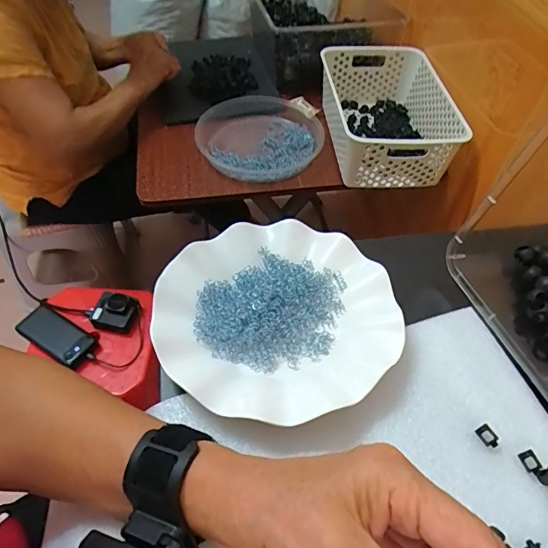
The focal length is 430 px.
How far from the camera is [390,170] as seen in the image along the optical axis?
73.8 cm

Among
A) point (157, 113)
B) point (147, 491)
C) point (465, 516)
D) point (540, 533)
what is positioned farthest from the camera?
point (157, 113)

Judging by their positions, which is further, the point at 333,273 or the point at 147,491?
the point at 333,273

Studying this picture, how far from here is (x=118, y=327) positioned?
2.837ft

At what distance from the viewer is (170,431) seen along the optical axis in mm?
239

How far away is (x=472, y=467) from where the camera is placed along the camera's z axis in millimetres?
284

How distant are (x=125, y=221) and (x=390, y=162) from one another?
0.672m

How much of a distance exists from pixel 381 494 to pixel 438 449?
0.435 ft

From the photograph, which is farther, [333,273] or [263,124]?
[263,124]

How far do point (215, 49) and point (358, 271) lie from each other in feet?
2.904

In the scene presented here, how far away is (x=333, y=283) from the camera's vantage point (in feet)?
1.191

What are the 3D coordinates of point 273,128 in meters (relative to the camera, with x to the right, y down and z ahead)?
(-0.002, -0.286, 0.857)

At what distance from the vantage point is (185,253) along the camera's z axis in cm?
37.0

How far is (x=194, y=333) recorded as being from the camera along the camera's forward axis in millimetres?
326

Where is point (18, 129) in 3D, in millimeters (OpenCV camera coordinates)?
(-489, -277, 833)

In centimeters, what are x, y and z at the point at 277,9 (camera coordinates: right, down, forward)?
(0.8, -62.2, 102.2)

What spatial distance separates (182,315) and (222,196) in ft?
1.541

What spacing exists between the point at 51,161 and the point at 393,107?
71.9 cm

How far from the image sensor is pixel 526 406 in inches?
12.19

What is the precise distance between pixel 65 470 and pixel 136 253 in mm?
1031

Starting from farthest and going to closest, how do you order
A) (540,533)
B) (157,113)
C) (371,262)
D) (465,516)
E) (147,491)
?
(157,113) → (371,262) → (540,533) → (147,491) → (465,516)

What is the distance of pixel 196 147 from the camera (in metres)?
0.800

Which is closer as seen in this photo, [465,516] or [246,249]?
[465,516]
